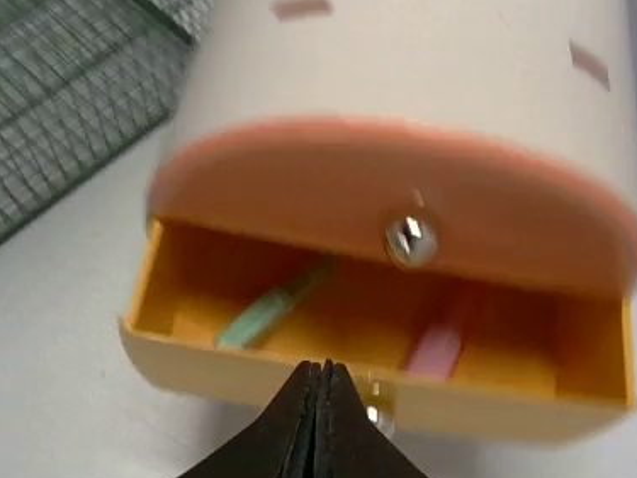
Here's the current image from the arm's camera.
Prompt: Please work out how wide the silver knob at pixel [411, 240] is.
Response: around 20mm

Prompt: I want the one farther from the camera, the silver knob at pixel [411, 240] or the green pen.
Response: the green pen

